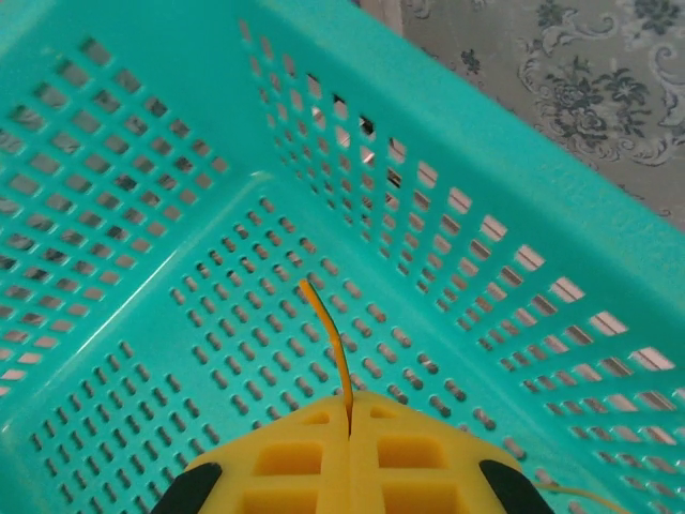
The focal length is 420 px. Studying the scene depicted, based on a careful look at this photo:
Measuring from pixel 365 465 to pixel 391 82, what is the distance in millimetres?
75

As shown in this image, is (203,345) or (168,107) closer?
(168,107)

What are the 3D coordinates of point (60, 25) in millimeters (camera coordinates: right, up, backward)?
(-86, 70, -125)

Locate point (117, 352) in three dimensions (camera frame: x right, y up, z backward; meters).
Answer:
(-0.111, -0.047, -0.203)

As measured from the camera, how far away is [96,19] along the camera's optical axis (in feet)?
0.424

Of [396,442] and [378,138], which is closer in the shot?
[396,442]

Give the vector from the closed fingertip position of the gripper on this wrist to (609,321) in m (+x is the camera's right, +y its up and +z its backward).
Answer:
(0.059, 0.021, 0.000)

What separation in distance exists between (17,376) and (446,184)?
0.221 metres

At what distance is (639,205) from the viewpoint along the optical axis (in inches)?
2.97

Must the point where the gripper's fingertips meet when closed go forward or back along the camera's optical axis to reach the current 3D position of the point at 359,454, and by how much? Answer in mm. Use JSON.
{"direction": "back", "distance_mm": 27}

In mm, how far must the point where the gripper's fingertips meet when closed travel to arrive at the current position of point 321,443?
23

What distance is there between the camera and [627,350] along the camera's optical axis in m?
0.089

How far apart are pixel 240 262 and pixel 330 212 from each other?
51 millimetres

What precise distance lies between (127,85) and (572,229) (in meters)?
0.151

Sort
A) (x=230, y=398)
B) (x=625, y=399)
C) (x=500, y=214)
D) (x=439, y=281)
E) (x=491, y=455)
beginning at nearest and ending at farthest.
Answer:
(x=491, y=455) < (x=500, y=214) < (x=625, y=399) < (x=439, y=281) < (x=230, y=398)

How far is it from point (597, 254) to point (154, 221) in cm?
17.7

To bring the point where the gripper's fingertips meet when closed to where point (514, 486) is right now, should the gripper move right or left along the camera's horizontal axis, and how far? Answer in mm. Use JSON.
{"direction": "right", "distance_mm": 22}

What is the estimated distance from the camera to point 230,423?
184 millimetres

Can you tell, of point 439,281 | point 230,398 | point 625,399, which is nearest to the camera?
point 625,399

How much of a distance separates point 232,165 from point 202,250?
44mm

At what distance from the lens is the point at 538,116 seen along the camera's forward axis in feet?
0.605

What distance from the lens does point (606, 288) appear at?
80 mm

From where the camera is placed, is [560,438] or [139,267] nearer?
[560,438]

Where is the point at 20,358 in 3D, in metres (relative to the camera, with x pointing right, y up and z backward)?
(-0.151, -0.047, -0.193)

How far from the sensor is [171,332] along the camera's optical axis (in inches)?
7.87

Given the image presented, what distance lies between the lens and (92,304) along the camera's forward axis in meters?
0.195

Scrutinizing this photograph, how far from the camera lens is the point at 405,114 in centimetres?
9.2
